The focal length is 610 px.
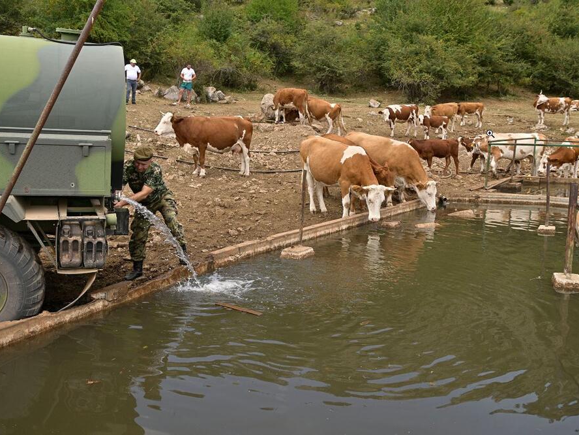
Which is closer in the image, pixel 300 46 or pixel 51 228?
pixel 51 228

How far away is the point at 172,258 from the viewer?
348 inches

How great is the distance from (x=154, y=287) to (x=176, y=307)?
0.60 m

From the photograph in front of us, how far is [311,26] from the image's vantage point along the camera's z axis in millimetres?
38914

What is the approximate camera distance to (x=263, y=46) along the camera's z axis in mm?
38211

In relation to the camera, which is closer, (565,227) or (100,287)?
(100,287)

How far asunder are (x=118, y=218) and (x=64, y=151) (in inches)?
42.6

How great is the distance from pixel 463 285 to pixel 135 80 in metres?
15.6

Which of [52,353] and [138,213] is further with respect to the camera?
[138,213]

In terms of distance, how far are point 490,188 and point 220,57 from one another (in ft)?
60.5

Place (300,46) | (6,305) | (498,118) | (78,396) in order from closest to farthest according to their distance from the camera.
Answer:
(78,396)
(6,305)
(498,118)
(300,46)

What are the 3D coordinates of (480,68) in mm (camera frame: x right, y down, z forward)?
(11100, -8633, 35810)

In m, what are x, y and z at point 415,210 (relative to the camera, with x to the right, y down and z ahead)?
(3.05, -0.17, 14.95)

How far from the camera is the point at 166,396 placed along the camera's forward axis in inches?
196

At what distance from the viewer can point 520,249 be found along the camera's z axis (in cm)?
1088

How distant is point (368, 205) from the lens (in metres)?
12.4

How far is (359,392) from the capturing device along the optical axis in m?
5.15

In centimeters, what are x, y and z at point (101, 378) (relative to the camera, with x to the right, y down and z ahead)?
(-161, 137, 524)

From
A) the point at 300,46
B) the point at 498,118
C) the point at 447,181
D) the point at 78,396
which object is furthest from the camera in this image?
the point at 300,46

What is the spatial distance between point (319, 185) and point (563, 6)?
4244 cm

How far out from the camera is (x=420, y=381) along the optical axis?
5420mm

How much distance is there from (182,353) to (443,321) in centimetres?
297

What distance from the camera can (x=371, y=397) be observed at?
5.08m
